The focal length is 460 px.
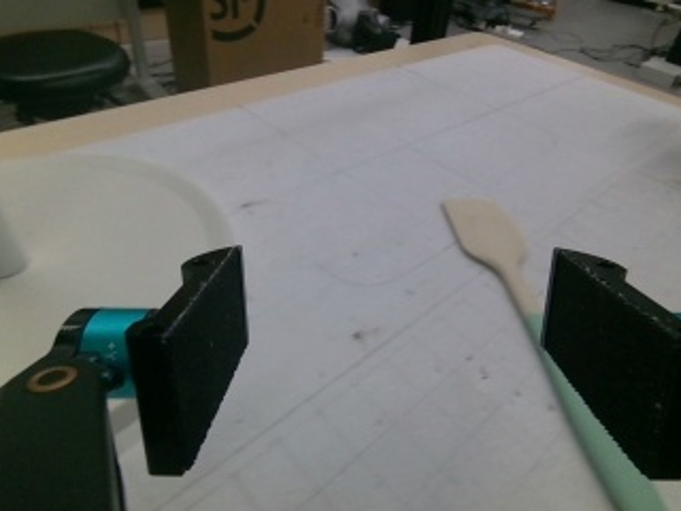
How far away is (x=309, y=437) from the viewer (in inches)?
7.00

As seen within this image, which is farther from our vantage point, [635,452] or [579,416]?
[579,416]

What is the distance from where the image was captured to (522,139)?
39.2 centimetres

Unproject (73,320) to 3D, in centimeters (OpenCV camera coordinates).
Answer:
(-4.6, 1.1, 8.0)

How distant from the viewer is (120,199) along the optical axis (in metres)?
0.265

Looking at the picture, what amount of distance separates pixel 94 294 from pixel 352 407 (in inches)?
4.95

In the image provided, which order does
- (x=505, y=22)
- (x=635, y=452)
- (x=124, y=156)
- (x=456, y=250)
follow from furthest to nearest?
(x=505, y=22), (x=124, y=156), (x=456, y=250), (x=635, y=452)

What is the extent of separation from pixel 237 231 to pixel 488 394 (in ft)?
0.527

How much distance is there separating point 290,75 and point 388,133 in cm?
14.3

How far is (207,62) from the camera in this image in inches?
60.55

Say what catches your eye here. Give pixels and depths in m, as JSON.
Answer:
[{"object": "spatula", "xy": [490, 241], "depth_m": 0.280}]

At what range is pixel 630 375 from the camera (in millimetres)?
76

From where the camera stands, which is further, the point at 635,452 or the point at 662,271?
the point at 662,271

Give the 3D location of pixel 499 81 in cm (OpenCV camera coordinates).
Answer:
(17.3, -18.9, 49.7)

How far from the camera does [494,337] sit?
223mm

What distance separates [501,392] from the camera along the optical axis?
200 millimetres

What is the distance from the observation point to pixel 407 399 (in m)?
0.194

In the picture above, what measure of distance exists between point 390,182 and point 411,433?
18.6 centimetres
